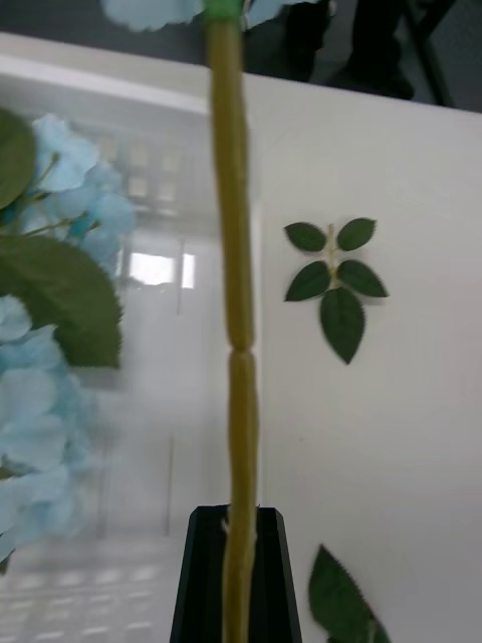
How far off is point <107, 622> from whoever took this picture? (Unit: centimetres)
~26.9 centimetres

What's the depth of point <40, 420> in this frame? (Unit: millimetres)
~230 millimetres

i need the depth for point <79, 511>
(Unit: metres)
~0.293 metres

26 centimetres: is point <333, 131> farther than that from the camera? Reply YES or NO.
YES

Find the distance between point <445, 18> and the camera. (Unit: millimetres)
~1880 millimetres

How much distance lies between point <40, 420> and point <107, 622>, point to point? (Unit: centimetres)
~15.7 centimetres

